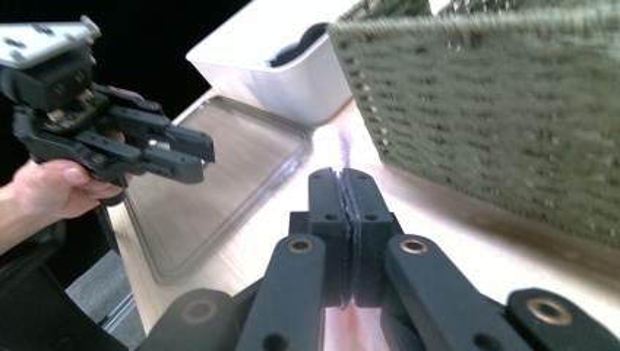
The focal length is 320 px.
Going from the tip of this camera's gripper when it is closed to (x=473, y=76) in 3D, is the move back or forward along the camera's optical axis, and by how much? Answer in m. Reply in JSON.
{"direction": "forward", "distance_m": 0.027}

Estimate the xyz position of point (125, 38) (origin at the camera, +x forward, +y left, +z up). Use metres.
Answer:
(1.121, 0.656, 0.483)

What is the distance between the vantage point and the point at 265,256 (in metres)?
0.252

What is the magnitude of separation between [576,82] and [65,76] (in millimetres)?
294

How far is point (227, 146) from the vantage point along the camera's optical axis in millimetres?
396

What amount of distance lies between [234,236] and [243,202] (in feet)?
0.114

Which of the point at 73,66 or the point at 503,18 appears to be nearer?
the point at 503,18

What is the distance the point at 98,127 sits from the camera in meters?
0.245

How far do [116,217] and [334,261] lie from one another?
16.60 inches

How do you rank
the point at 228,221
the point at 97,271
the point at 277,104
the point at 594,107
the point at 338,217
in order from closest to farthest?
the point at 338,217
the point at 594,107
the point at 228,221
the point at 277,104
the point at 97,271

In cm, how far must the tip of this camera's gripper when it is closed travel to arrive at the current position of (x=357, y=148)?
17.9

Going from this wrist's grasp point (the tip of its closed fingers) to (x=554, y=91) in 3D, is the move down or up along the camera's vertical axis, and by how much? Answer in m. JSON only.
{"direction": "up", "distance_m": 0.038}

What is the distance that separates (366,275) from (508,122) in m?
0.111

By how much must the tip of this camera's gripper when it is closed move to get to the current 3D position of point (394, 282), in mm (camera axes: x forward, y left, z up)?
(-46, -9, -16)

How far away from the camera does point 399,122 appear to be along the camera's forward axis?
202 mm

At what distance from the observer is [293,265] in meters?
0.061

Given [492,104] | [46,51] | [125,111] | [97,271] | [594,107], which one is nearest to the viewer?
[594,107]

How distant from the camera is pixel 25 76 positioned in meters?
0.204

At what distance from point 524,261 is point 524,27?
11.9cm

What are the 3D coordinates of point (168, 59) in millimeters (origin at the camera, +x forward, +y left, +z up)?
(1232, 548, 449)

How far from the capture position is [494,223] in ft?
0.613

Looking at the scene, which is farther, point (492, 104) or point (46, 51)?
point (46, 51)

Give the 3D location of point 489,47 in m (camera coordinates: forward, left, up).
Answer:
(0.125, -0.071, 0.050)

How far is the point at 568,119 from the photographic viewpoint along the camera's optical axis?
0.123 meters

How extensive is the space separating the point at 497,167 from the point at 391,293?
129 millimetres

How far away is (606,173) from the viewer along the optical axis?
128 millimetres

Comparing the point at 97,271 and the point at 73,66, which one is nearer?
the point at 73,66
